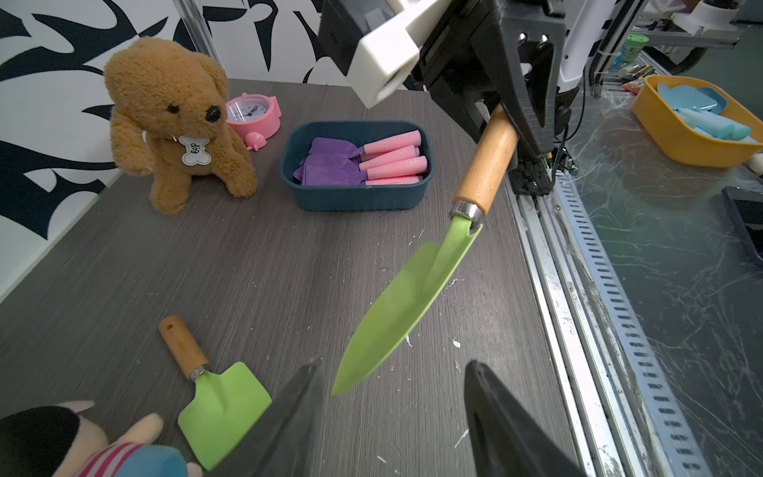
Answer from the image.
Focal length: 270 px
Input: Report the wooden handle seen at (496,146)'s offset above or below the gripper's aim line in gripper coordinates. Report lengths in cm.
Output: It's 5.8 cm up in the gripper's frame.
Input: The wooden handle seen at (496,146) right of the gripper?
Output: Yes.
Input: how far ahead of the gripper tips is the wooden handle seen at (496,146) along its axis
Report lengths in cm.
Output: Looks like 9.6 cm.
